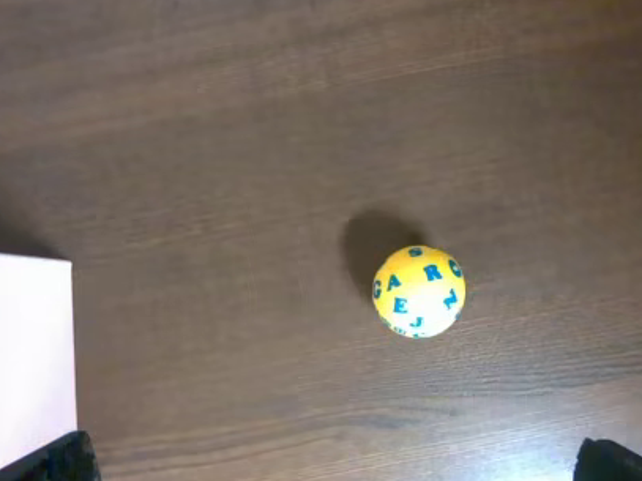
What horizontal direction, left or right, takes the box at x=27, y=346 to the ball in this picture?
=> Right.
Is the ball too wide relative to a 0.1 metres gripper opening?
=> No.
